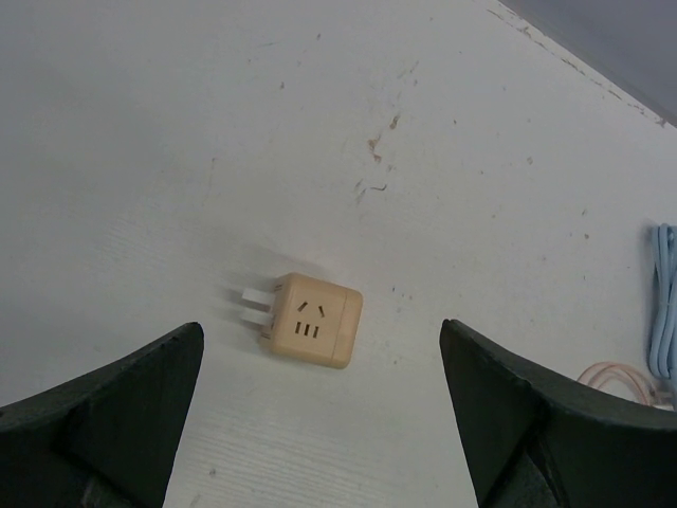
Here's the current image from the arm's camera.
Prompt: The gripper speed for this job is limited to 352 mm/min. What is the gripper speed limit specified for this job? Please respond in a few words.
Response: 352 mm/min

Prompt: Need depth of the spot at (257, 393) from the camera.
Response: From the lens, the spot at (257, 393) is about 12.3 inches away.

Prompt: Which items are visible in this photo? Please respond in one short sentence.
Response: A tan plug adapter, a bundled light blue cable and a pinkish looped cord lie on a scuffed white surface, with two dark gripper fingers in the foreground.

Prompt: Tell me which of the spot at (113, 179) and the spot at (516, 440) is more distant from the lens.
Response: Looking at the spot at (113, 179) and the spot at (516, 440), the one further back is the spot at (113, 179).

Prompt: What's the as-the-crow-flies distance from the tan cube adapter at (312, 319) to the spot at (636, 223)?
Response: The estimated distance from the spot at (636, 223) to the tan cube adapter at (312, 319) is 16.9 inches.

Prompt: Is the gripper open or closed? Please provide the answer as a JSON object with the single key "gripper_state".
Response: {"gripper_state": "open"}

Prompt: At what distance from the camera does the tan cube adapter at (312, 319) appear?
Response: The tan cube adapter at (312, 319) appears at a camera distance of 10.9 inches.

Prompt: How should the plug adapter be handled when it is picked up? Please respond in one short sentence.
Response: Grasp it gently by its plastic body and avoid pressing on the protruding prongs.

